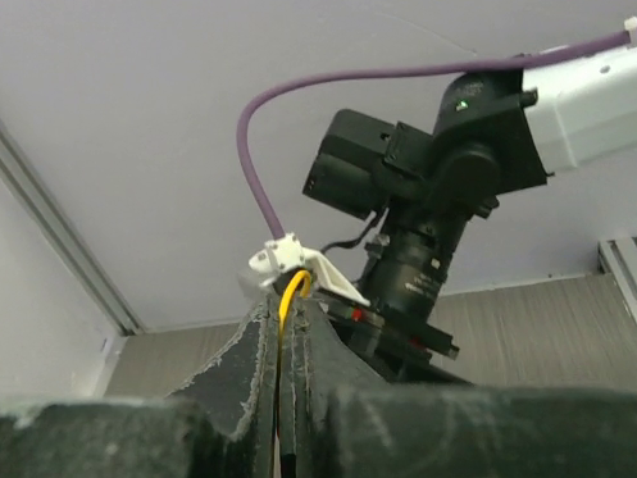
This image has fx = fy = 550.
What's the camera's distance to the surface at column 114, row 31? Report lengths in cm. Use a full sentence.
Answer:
From the viewpoint of this photo, the surface at column 114, row 31 is 60.9 cm away.
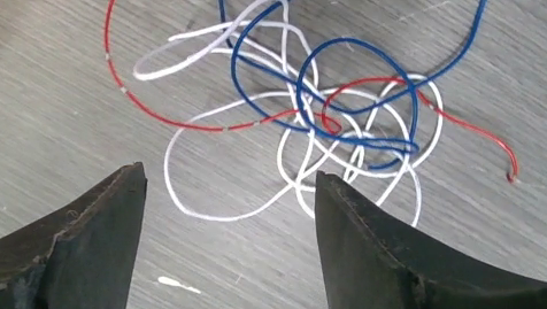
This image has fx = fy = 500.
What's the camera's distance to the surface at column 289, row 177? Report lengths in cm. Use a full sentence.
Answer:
From the viewpoint of this photo, the surface at column 289, row 177 is 24.7 cm away.
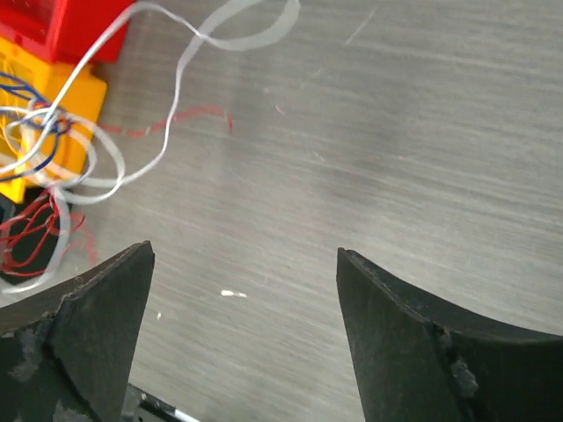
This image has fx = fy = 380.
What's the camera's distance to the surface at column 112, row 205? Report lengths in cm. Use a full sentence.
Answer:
From the viewpoint of this photo, the surface at column 112, row 205 is 36.9 cm away.
